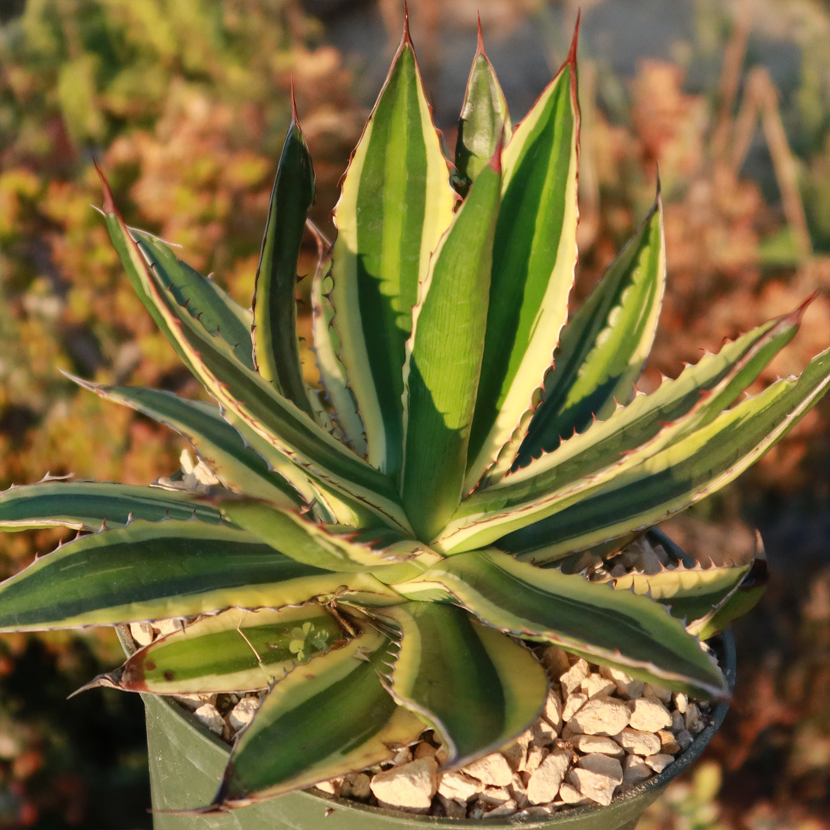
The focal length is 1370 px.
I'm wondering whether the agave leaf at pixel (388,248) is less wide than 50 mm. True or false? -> True.
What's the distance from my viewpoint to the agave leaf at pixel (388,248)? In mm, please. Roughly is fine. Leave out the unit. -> 365
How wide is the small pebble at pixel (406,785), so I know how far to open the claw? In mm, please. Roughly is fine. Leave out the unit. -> 15
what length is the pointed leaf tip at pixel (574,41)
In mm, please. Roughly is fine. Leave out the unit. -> 13
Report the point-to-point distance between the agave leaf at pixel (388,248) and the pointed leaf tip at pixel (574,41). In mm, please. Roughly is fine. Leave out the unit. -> 85
